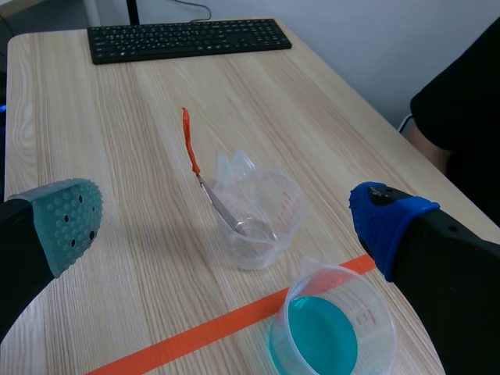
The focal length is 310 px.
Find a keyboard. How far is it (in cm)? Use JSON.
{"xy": [127, 43], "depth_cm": 60.4}
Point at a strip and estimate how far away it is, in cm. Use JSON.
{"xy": [155, 355], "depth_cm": 28.7}
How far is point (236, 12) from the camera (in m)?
0.820
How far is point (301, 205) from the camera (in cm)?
32.3
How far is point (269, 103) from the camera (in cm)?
56.4
